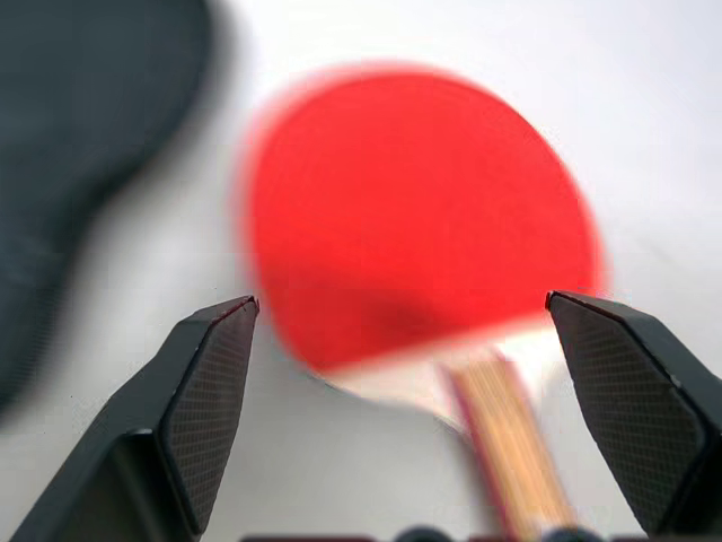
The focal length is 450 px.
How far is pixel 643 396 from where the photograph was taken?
0.229 feet

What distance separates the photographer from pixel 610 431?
0.079 m

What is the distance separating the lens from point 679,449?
62 millimetres

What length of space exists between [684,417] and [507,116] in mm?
194

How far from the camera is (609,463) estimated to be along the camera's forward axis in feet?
0.261

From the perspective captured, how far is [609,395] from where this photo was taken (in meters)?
0.079

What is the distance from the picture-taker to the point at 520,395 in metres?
0.172

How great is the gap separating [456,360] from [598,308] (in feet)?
0.313

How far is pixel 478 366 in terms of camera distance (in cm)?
17.7

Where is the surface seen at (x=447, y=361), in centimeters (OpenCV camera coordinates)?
(3.6, 3.6, 17.5)

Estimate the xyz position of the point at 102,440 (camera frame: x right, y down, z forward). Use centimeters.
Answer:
(-3.3, 2.2, 5.7)

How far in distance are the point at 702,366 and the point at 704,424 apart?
0.46 inches

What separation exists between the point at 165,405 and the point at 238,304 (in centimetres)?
3.6

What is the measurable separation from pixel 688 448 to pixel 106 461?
7.8cm

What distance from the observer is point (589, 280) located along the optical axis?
19.4 cm

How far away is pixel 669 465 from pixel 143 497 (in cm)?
7.6

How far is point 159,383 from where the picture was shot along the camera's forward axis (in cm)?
6.5

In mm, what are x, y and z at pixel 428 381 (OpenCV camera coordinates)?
(28, 43, 173)
